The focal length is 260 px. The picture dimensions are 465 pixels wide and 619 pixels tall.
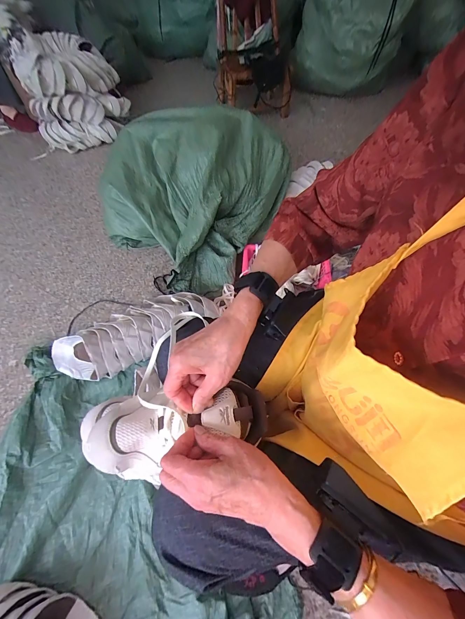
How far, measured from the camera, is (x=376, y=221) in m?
0.270

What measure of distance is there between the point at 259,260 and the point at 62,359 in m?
0.716

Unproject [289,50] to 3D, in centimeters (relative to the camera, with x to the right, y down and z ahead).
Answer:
(21.5, -97.1, 96.2)

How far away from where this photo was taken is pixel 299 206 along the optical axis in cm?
35.3

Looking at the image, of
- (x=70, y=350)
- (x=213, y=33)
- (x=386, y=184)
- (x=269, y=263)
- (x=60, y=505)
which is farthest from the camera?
(x=213, y=33)

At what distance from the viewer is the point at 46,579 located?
537mm

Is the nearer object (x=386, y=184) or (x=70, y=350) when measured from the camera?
(x=386, y=184)

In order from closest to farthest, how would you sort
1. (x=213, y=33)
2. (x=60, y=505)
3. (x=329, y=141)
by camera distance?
(x=60, y=505), (x=213, y=33), (x=329, y=141)

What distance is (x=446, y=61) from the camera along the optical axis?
196 mm

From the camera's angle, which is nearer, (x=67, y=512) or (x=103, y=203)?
(x=67, y=512)

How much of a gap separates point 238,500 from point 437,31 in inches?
66.70

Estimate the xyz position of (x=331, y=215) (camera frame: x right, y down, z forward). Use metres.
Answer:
(0.130, -0.124, 0.337)

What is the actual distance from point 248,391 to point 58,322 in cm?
77.3

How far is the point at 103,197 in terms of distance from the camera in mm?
833

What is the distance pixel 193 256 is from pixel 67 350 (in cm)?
48.1

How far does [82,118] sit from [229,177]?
66.1 cm

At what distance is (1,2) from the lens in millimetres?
678

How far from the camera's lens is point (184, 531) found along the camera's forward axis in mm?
275

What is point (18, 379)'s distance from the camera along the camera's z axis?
752 mm

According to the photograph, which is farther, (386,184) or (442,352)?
(386,184)

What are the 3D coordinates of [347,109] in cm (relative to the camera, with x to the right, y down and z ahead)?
(49.4, -86.1, 110.2)

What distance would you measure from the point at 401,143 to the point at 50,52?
101.2 centimetres

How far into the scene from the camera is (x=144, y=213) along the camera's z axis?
0.837 m
